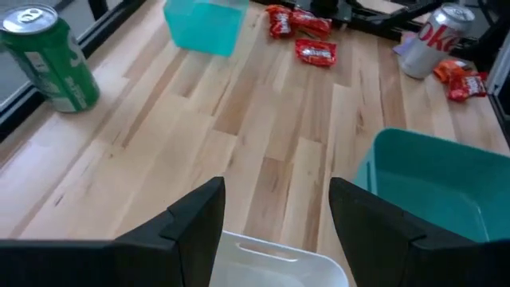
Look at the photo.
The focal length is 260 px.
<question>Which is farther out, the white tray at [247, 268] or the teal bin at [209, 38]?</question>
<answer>the teal bin</answer>
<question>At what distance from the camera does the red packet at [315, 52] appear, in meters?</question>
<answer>0.498 meters</answer>
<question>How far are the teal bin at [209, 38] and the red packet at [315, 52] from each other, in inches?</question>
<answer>8.0 inches</answer>
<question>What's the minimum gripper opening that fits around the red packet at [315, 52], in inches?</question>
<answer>3.0 inches</answer>
